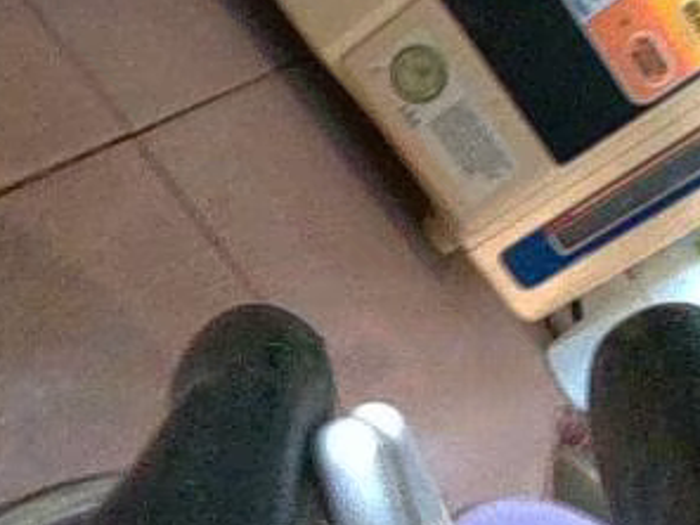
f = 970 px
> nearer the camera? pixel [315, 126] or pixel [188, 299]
pixel [188, 299]
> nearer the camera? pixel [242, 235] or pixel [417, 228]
pixel [242, 235]
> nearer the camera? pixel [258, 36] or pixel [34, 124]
pixel [34, 124]
